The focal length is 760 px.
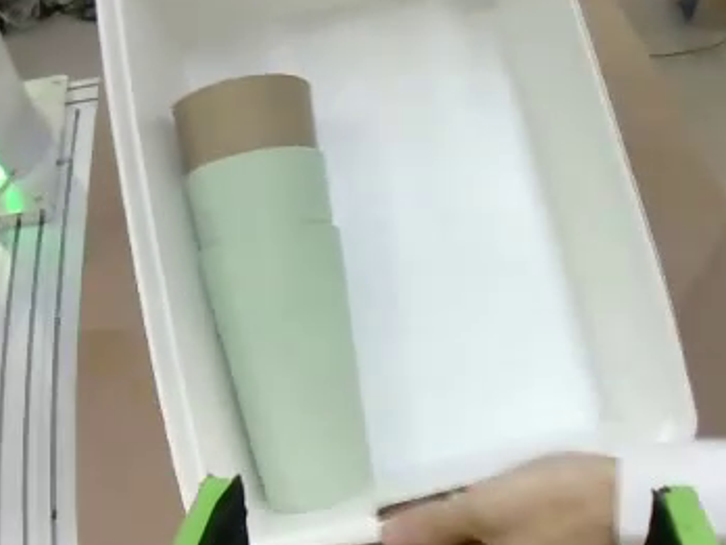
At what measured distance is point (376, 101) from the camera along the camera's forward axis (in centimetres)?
49.2

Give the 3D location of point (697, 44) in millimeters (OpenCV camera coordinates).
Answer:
(1080, -740, 2186)

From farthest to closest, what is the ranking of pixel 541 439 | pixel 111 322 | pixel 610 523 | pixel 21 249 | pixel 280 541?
pixel 21 249 > pixel 111 322 > pixel 541 439 > pixel 280 541 > pixel 610 523

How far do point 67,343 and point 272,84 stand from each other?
1.505 feet

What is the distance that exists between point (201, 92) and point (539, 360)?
0.261m

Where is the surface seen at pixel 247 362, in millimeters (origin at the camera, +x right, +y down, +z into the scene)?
(-64, 50, 409)

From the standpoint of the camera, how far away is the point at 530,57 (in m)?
0.445

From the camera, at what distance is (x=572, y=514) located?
30.8 centimetres

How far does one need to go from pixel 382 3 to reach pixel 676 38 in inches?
81.17

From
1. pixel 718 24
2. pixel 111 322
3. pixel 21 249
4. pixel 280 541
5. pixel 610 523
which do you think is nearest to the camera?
pixel 610 523

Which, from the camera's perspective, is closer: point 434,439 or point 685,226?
point 434,439

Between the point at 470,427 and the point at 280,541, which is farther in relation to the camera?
the point at 470,427

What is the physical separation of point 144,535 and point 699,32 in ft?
7.752

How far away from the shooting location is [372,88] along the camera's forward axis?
1.616 ft

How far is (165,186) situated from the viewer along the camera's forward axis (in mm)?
398

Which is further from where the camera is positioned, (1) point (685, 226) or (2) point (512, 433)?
(1) point (685, 226)

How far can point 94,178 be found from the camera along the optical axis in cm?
68.7

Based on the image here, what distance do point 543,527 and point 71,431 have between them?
20.86 inches

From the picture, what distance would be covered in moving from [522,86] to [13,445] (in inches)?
22.88

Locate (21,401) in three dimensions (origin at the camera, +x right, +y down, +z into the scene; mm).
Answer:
(-351, 132, 710)

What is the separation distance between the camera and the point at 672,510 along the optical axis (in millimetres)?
112

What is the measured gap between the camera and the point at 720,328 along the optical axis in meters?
0.581

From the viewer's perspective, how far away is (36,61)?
6.960 ft
